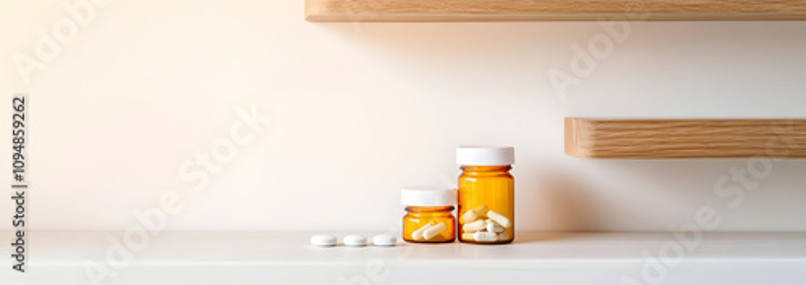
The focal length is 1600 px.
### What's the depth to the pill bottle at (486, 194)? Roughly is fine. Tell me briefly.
5 feet.

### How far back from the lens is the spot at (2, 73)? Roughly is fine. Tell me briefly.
Roughly 5 feet from the viewpoint.

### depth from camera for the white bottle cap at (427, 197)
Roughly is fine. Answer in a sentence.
Its depth is about 5 feet.

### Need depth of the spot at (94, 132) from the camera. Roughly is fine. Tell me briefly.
Looks like 5 feet.

